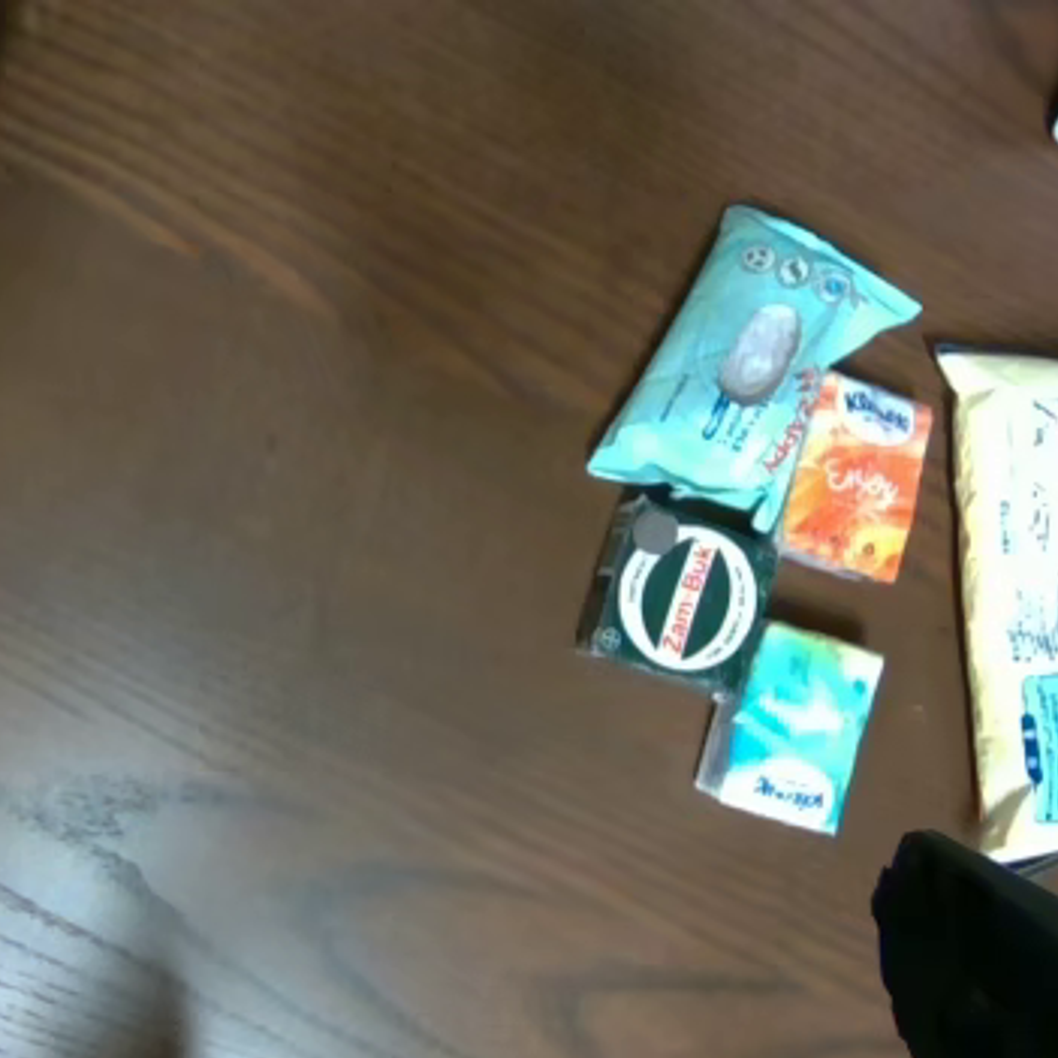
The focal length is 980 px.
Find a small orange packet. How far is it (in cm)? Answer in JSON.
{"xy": [863, 453], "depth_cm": 38.0}
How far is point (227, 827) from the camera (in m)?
0.382
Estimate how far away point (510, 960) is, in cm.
39.6
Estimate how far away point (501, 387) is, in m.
0.396
